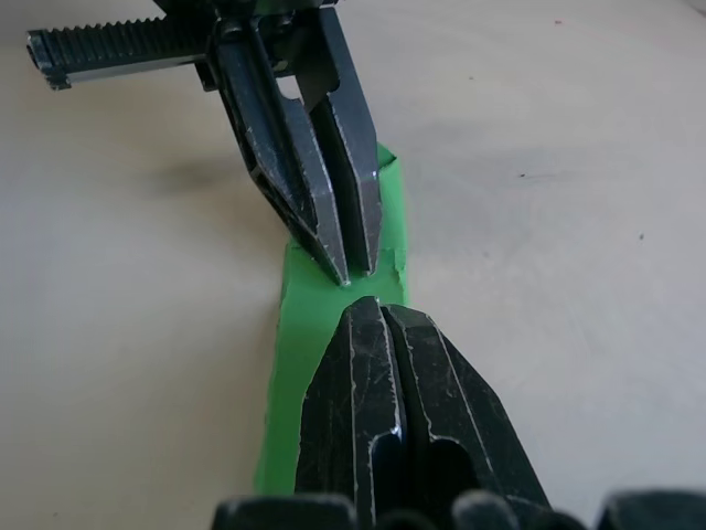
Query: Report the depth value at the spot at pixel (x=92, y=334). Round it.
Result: 0.11 m
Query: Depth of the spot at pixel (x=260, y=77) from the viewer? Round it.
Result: 0.11 m
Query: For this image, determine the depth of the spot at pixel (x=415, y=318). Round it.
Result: 0.08 m
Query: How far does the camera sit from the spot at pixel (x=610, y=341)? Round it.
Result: 0.12 m
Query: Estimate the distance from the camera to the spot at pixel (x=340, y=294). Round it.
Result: 0.12 m
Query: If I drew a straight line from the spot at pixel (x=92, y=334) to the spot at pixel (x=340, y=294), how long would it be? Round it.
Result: 0.07 m
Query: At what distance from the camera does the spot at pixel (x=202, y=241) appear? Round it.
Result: 0.13 m
